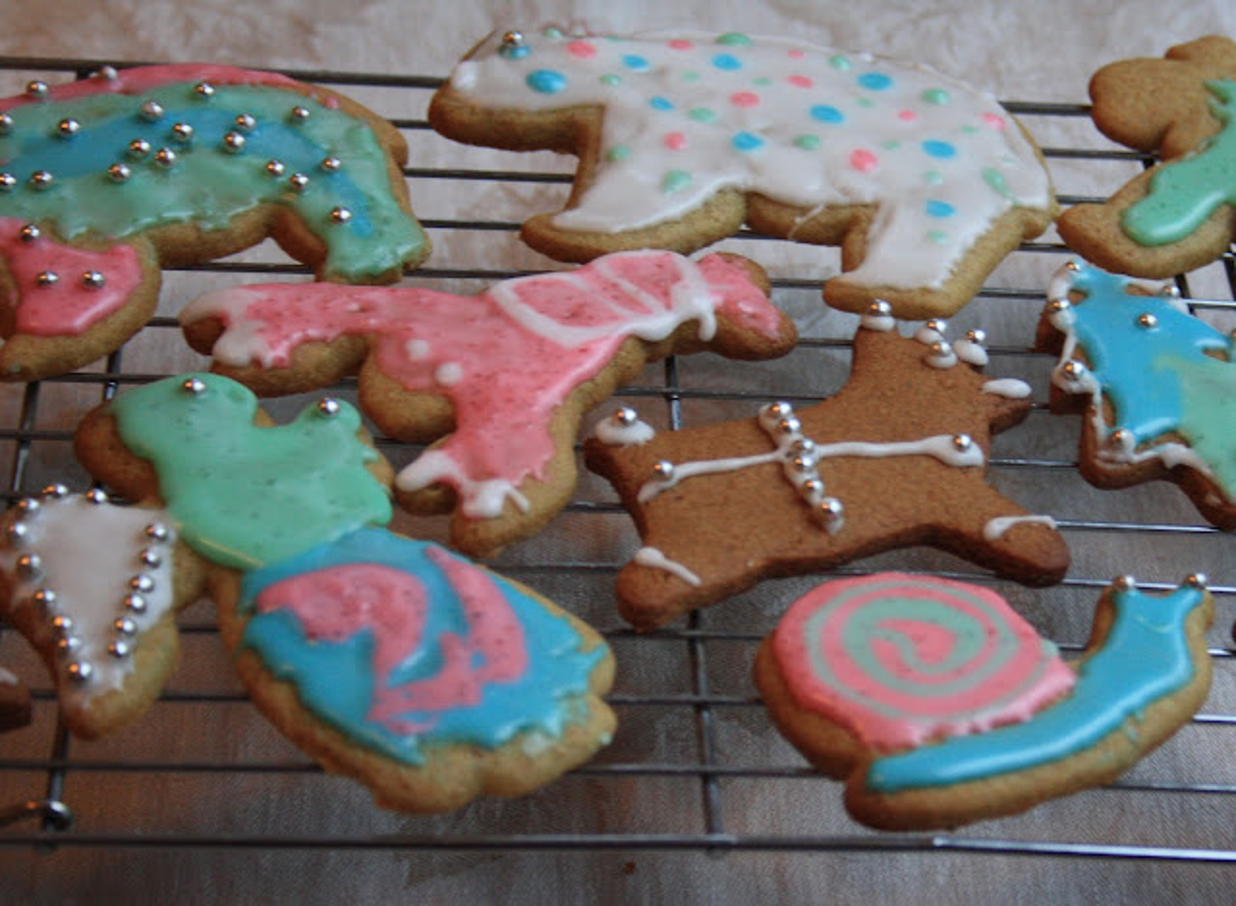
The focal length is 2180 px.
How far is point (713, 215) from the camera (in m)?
0.34
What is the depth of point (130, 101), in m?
0.34
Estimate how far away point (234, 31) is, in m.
0.42
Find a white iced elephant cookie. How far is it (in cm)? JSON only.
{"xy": [759, 157], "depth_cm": 34.6}
